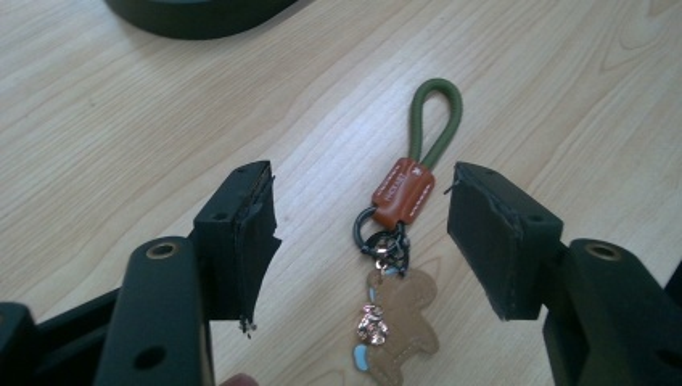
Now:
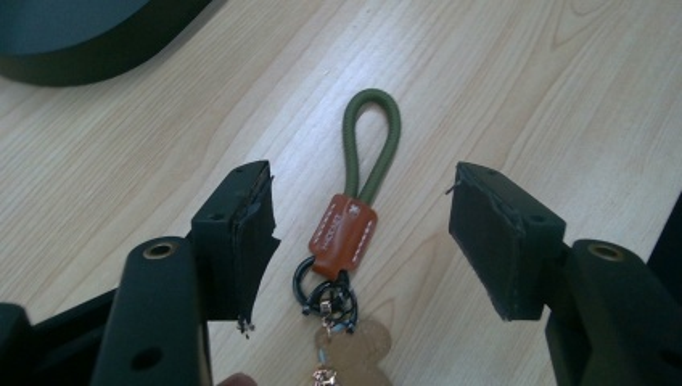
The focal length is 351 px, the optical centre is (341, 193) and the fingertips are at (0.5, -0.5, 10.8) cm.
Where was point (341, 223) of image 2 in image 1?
[404, 181]
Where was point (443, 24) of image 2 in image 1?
[505, 39]
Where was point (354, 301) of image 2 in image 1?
[407, 252]
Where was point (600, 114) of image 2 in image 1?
[640, 133]
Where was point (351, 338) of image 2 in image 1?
[400, 283]
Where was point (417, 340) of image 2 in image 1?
[458, 297]
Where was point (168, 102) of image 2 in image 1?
[262, 64]
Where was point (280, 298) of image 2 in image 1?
[340, 239]
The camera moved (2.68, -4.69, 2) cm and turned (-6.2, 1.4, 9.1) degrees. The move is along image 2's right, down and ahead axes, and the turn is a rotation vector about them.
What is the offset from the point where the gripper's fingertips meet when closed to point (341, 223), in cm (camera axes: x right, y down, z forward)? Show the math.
In image 1: (404, 181)
Lens distortion: small
With the camera's turn undone = (404, 181) rotated by (6.2, -1.4, -9.1) degrees = (390, 134)
Parallax in y = 134 − 223 = -89 px
Pixels from centre = 134 − 193 = -59 px
Depth = (focal length × move down − pixels from centre × move ahead) ÷ parallax = (351 × (-4.69) − (-59) × 2) ÷ (-89) = (-1646.19 − (-118)) ÷ (-89) = -1528.19 ÷ (-89) = 17.2 cm
Right of the camera = (x − centre x) × depth ÷ focal length = (341 − 341) × 17.2 ÷ 351 = 0.0 cm
Down from the camera = (y − centre y) × depth ÷ focal length = (223 − 193) × 17.2 ÷ 351 = 1.5 cm
Offset = (right, down, depth) − fingertips = (0.0, 1.5, 17.2) − (0.5, -0.5, 10.8) = (-0.5, 2.0, 6.4) cm
Between the fingers? no
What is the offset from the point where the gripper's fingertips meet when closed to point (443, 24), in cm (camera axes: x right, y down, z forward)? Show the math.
In image 1: (505, 39)
Lens distortion: small
With the camera's turn undone = (505, 39) rotated by (6.2, -1.4, -9.1) degrees = (473, -32)
Parallax in y = -32 − 24 = -56 px
Pixels from centre = -32 − 193 = -225 px
Depth = (focal length × move down − pixels from centre × move ahead) ÷ parallax = (351 × (-4.69) − (-225) × 2) ÷ (-56) = (-1646.19 − (-450)) ÷ (-56) = -1196.19 ÷ (-56) = 21.4 cm
Right of the camera = (x − centre x) × depth ÷ focal length = (443 − 341) × 21.4 ÷ 351 = 6.2 cm
Down from the camera = (y − centre y) × depth ÷ focal length = (24 − 193) × 21.4 ÷ 351 = -10.3 cm
Offset = (right, down, depth) − fingertips = (6.2, -10.3, 21.4) − (0.5, -0.5, 10.8) = (5.7, -9.8, 10.6) cm
Between the fingers? no
